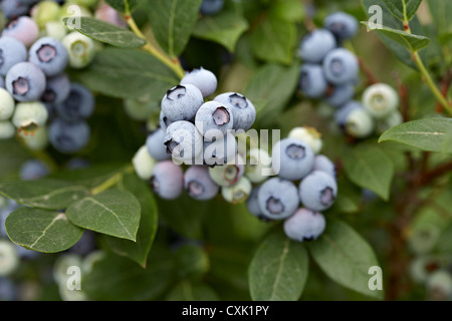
greater camera distance (the green leaf near (127, 74), the blueberry near (184, 142)) ... green leaf
the spot at pixel (285, 168) distance from viewpoint (centimetres) ... 28.6
3D distance between the oval leaf near (345, 257) and the dark green leaf near (108, 33) (centimetres) ... 12.6
depth at the unripe pale green berry near (380, 100) (centimetres) ... 33.6
the oval leaf near (345, 257) camera range (centimetres) ... 30.0
